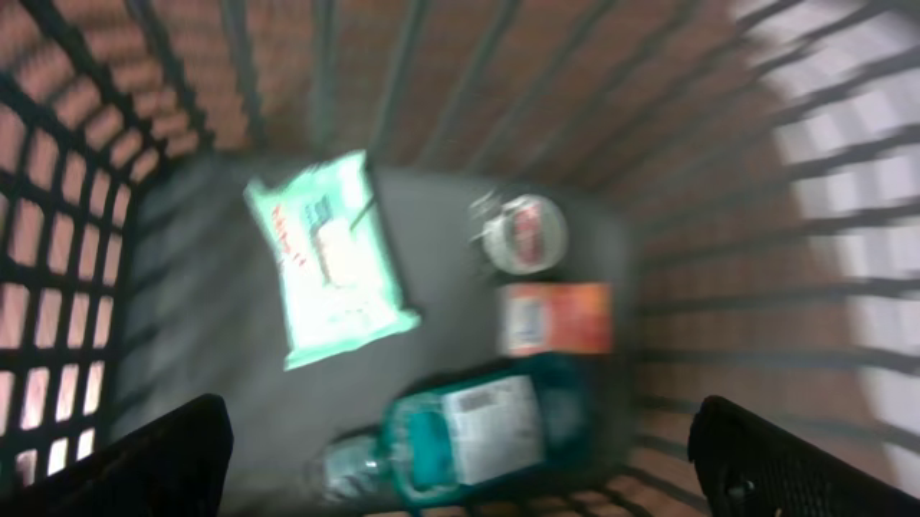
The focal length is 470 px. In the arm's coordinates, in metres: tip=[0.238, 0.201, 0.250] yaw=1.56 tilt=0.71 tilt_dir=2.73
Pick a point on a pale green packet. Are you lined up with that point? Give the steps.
Pale green packet: pixel (318, 220)
Going straight down, the gripper lands at: (346, 370)
Offset right in the image: about -0.025 m
Offset up in the image: about 0.103 m
Image right, in the arm's axes = (cos(yaw), sin(yaw)) = (cos(1.56), sin(1.56)) = (0.011, 1.000)
Image up, in the arm's axes = (-sin(yaw), cos(yaw)) = (-1.000, 0.011)
Move = offset right * image right + offset up * image up = -0.025 * (0.011, 1.000) + 0.103 * (-1.000, 0.011) = (-0.103, -0.024) m
New position = tip + move = (0.238, 0.201) + (-0.103, -0.024) = (0.135, 0.177) m
Distance to move = sqrt((-0.103)^2 + (-0.024)^2) = 0.106 m
Lined up (within 0.02 m)? 0.106 >= 0.02, so no
